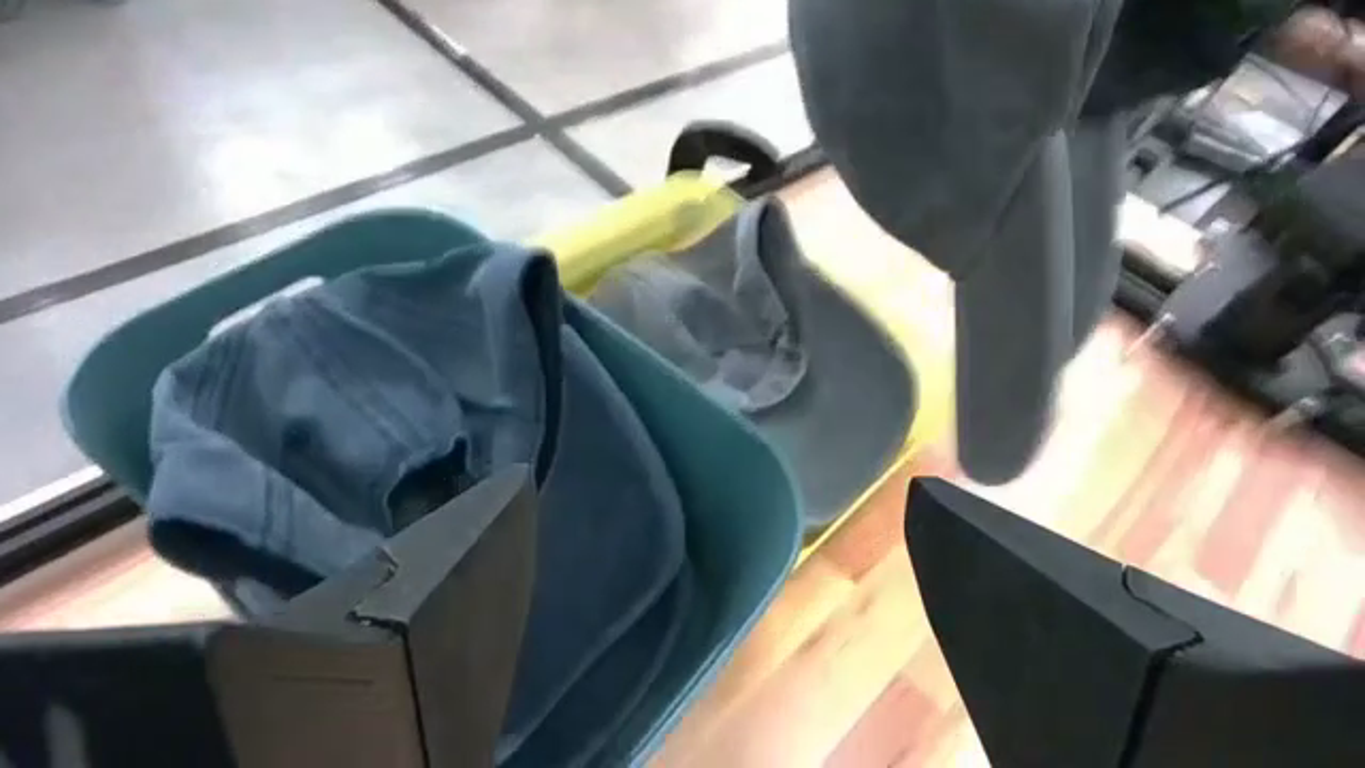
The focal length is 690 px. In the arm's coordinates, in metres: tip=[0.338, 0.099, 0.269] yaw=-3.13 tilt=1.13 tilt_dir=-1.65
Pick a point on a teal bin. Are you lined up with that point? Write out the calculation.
Teal bin: at (741, 508)
Spot straight below the gripper: below the picture
Error right in the picture ≈ 0.044 m
Error up in the picture ≈ 0.119 m
Picture right, in the arm's axes = (cos(yaw), sin(yaw)) = (cos(-3.13), sin(-3.13)) = (-1.000, -0.012)
Picture up, in the arm's axes = (-sin(yaw), cos(yaw)) = (0.012, -1.000)
Move = error right * picture right + error up * picture up = 0.044 * (-1.000, -0.012) + 0.119 * (0.012, -1.000) = (-0.043, -0.120) m
New position = tip + move = (0.338, 0.099) + (-0.043, -0.120) = (0.295, -0.021) m
Length of the move = sqrt((-0.043)^2 + (-0.120)^2) = 0.127 m
Lined up (within 0.02 m)? 0.127 >= 0.02, so no
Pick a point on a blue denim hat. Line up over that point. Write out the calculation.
Blue denim hat: at (406, 380)
Spot straight below the gripper: below the picture
Error right in the picture ≈ -0.112 m
Error up in the picture ≈ 0.159 m
Picture right, in the arm's axes = (cos(yaw), sin(yaw)) = (cos(-3.13), sin(-3.13)) = (-1.000, -0.012)
Picture up, in the arm's axes = (-sin(yaw), cos(yaw)) = (0.012, -1.000)
Move = error right * picture right + error up * picture up = -0.112 * (-1.000, -0.012) + 0.159 * (0.012, -1.000) = (0.114, -0.158) m
New position = tip + move = (0.338, 0.099) + (0.114, -0.158) = (0.452, -0.059) m
Length of the move = sqrt(0.114^2 + (-0.158)^2) = 0.195 m
Lined up already (within 0.02 m)? 0.195 >= 0.02, so no
